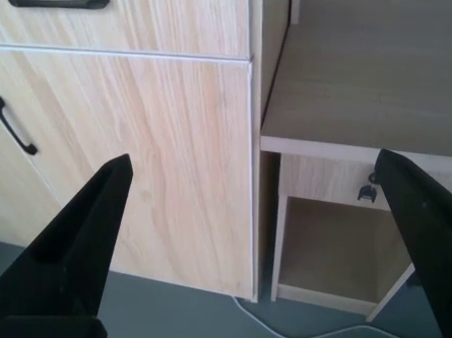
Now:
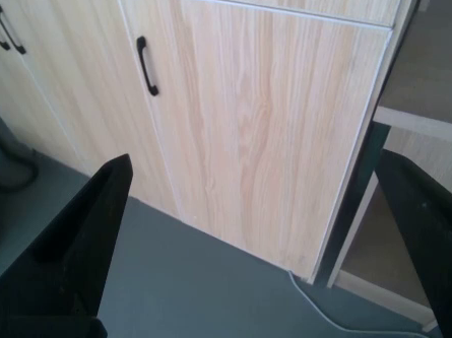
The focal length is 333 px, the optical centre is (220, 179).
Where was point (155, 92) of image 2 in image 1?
[34, 151]
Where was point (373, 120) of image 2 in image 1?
[261, 149]
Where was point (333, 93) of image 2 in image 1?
[215, 129]
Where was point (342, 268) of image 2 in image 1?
[280, 282]
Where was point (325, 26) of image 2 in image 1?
[185, 66]
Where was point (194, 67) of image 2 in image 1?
[65, 120]
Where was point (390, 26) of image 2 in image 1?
[248, 59]
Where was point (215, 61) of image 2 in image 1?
[85, 112]
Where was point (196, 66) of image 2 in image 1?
[67, 119]
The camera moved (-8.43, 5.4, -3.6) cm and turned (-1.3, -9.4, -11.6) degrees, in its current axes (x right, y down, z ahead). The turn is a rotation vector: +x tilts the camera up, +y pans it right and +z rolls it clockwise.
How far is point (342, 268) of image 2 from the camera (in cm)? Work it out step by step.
In image 1: (280, 282)
Lens distortion: small
With the camera's turn undone = (280, 282) rotated by (1.3, 9.4, 11.6) degrees = (315, 294)
Parallax in x = 315 - 342 = -27 px
Pixels from centre = 315 - 220 = 95 px
Depth = (focal length * move right - pixels from centre * move ahead) / parallax = (333 * (-8.43) - 95 * (-3.6)) / (-27) = (-2807.19 - (-342)) / (-27) = -2465.19 / (-27) = 91.3 cm
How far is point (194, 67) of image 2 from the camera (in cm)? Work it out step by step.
In image 1: (65, 120)
Lens distortion: small
With the camera's turn undone = (65, 120) rotated by (1.3, 9.4, 11.6) degrees = (141, 93)
Parallax in x = 141 - 194 = -53 px
Pixels from centre = 141 - 220 = -79 px
Depth = (focal length * move right - pixels from centre * move ahead) / parallax = (333 * (-8.43) - (-79) * (-3.6)) / (-53) = (-2807.19 - 284.4) / (-53) = -3091.59 / (-53) = 58.3 cm
